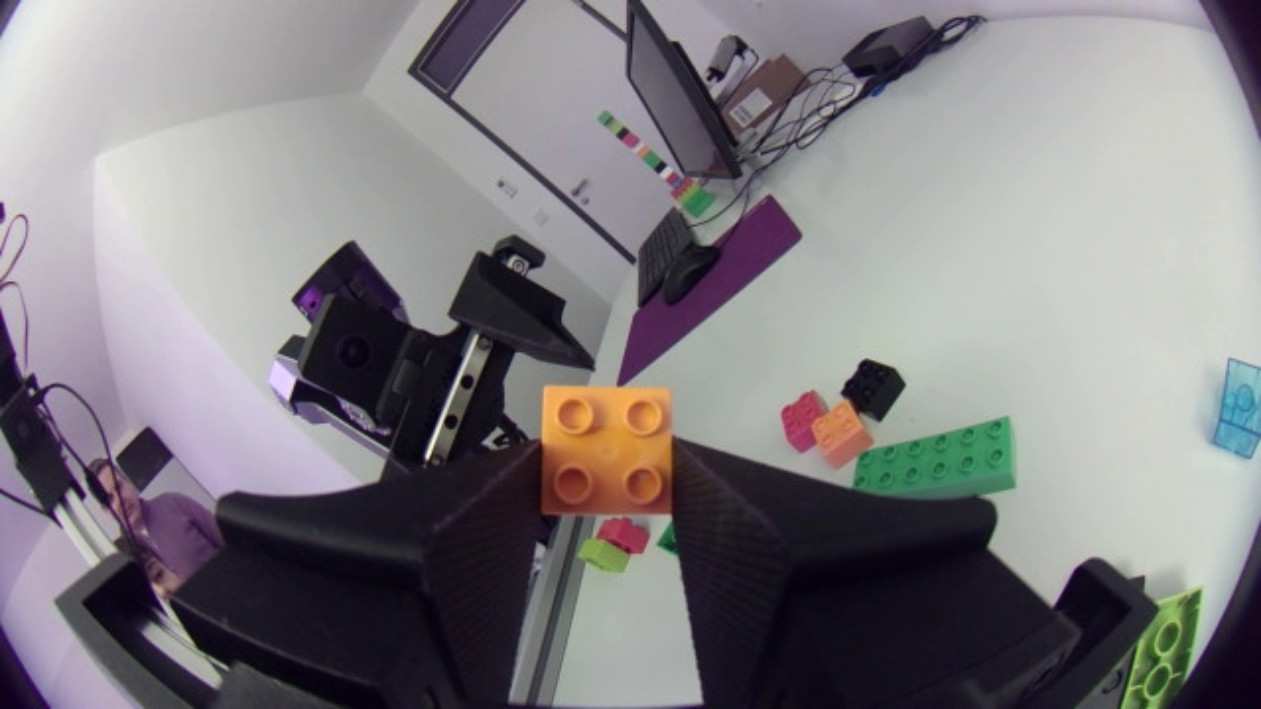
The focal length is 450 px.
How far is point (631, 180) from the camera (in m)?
2.498
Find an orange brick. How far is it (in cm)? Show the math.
Position in the image: (605, 451)
Endpoints: (606, 386), (606, 515)
Apparent span = 515 - 386 = 129 px
True span ≈ 3.2 cm
Distance from the camera = focal length · true span / apparent span = 450 · 3.2 / 129 = 11.2 cm
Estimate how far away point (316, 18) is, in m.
1.473
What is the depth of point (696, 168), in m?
1.032
